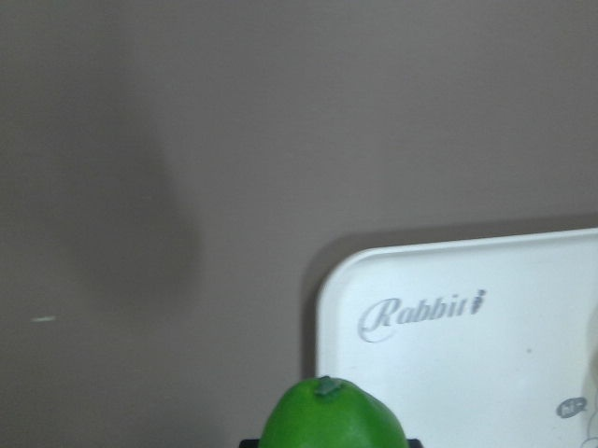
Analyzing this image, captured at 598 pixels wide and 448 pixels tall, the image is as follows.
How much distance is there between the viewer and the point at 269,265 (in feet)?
0.793

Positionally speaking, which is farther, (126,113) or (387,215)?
(387,215)

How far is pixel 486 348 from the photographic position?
29.0 cm

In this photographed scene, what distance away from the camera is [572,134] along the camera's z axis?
11.14 inches

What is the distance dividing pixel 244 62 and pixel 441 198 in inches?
5.48

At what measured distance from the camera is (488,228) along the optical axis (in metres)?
0.278

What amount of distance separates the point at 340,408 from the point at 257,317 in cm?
12.2

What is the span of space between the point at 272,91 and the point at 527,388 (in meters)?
0.268

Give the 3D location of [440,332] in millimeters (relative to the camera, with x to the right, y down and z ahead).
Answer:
(90, 68, 278)

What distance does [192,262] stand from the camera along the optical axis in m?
0.229

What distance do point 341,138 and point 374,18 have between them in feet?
0.216

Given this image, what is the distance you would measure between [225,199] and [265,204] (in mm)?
22

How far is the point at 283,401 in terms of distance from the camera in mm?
137

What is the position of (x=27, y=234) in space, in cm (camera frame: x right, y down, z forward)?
(-12.9, 0.4, 20.5)

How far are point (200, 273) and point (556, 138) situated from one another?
0.782 ft

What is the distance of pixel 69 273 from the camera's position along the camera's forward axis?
0.214 m

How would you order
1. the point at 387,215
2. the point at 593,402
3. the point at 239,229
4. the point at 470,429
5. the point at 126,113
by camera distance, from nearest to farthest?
the point at 126,113 < the point at 239,229 < the point at 387,215 < the point at 470,429 < the point at 593,402

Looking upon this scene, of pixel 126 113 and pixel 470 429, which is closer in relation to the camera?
pixel 126 113

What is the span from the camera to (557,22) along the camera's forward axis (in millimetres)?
265

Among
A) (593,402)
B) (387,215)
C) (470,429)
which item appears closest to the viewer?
(387,215)

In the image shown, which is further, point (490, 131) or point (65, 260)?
point (490, 131)

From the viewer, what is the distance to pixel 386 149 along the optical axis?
249mm

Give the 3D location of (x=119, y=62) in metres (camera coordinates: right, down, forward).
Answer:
(-0.084, -0.077, 0.203)
